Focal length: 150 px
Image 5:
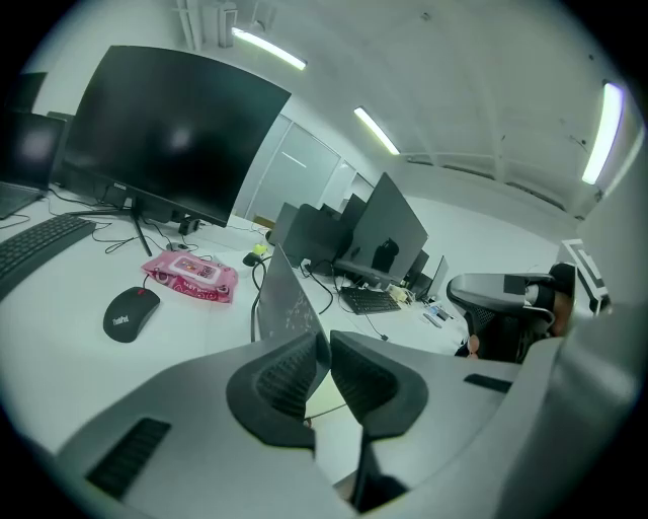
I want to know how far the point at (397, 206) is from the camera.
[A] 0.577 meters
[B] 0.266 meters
A

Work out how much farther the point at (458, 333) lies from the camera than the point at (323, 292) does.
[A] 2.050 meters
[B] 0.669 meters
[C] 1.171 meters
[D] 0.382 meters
D

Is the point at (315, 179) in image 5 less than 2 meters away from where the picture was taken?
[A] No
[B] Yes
A

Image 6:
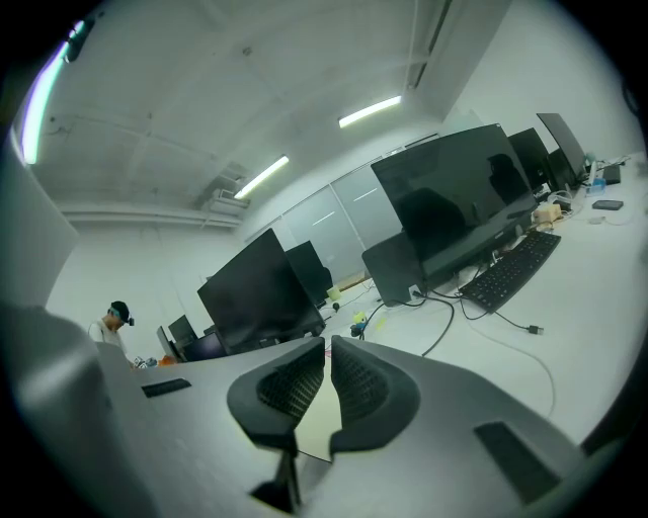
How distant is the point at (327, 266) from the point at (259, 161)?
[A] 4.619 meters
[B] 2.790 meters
B

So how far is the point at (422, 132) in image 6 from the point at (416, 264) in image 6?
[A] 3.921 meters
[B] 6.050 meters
A

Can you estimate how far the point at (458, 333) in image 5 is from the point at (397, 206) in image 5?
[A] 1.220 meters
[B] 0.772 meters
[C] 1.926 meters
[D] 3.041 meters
A

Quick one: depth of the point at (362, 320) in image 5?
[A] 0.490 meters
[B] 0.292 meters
A

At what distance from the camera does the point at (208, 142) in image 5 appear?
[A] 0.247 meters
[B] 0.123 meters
A

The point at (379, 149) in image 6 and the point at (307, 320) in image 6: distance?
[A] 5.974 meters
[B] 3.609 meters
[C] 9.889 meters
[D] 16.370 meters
B

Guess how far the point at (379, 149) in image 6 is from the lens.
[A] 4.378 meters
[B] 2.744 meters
B

